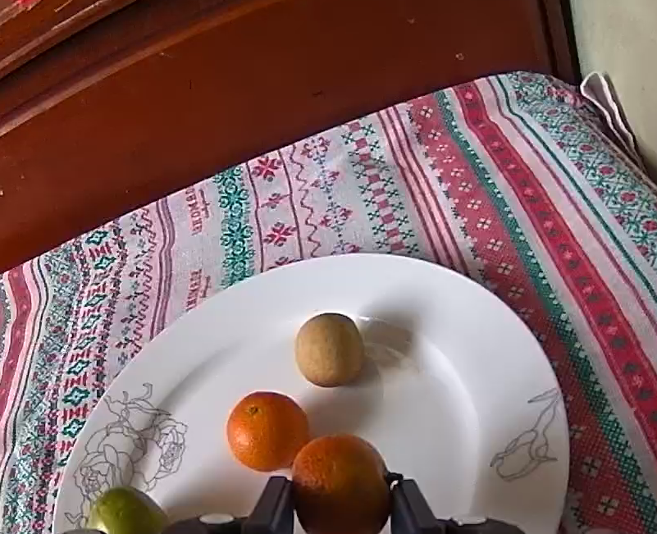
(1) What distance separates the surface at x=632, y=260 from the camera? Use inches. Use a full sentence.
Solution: From the viewpoint of this photo, the surface at x=632, y=260 is 8.8 in away.
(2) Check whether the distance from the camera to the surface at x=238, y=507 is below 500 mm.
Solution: yes
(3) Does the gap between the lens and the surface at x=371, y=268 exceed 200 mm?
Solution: yes
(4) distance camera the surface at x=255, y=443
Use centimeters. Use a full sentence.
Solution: In this image, the depth of the surface at x=255, y=443 is roughly 20.8 cm.
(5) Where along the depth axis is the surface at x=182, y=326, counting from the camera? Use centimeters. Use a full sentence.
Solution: The depth of the surface at x=182, y=326 is 28.6 cm.
